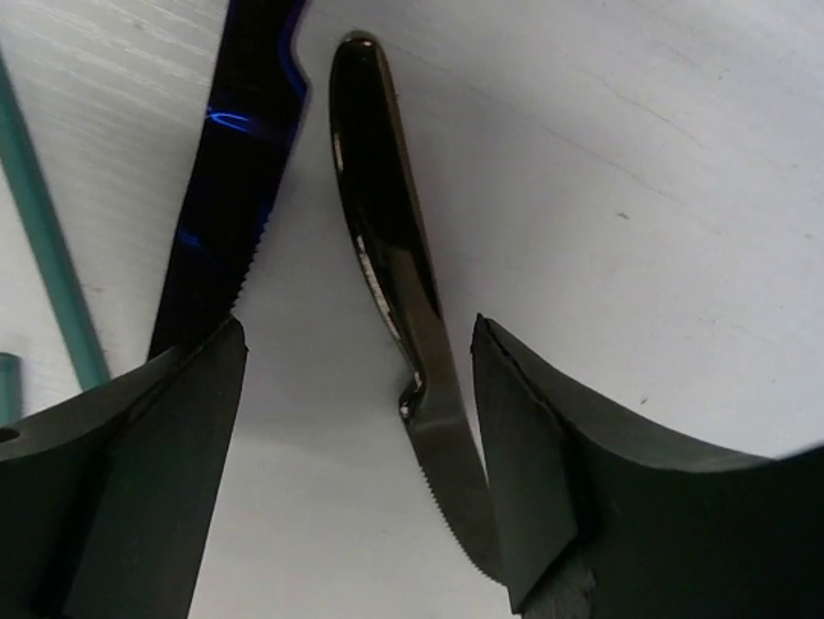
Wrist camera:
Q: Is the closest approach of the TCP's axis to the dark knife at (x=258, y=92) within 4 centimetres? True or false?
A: False
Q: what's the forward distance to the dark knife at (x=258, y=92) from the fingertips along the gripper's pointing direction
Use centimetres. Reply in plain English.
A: Along where the gripper points, the separation between its tips and the dark knife at (x=258, y=92) is 2.3 centimetres.
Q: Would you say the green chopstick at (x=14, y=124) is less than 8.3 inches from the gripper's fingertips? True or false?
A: True
